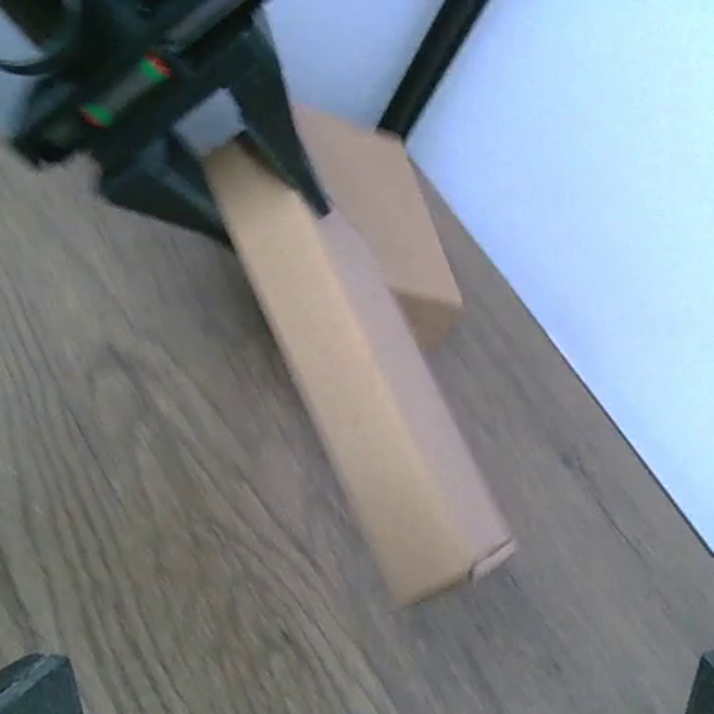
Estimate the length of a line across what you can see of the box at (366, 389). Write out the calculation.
Actual span ≈ 18.9 cm
Edge pixels: (251, 153), (460, 582)
Span in pixels = sqrt((460 - 251)^2 + (582 - 153)^2) = 477 px
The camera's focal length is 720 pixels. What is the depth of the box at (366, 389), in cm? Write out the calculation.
Distance = focal length * actual span / span in pixels = 720 * 18.9 / 477 = 28.5 cm
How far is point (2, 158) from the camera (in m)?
0.490
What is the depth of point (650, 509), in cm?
61.6
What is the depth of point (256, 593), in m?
0.395
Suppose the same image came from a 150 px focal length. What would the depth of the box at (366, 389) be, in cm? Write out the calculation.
Distance = focal length * actual span / span in pixels = 150 * 18.9 / 477 = 5.9 cm
